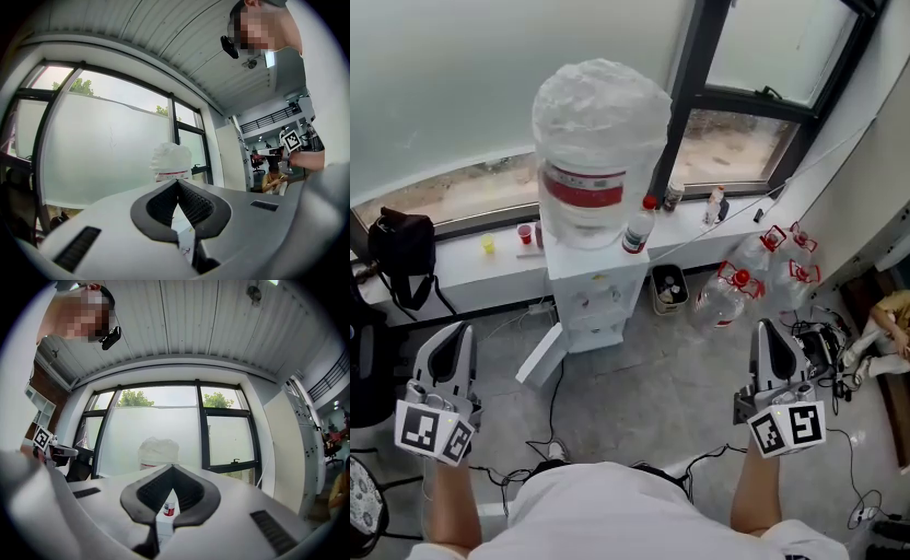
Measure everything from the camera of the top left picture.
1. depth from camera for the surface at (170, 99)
About 58.5 in.
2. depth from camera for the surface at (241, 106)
About 89.4 in.
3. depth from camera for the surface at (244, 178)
About 45.8 in.
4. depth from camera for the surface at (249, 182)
About 53.8 in.
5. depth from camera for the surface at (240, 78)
About 56.7 in.
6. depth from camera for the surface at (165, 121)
About 52.2 in.
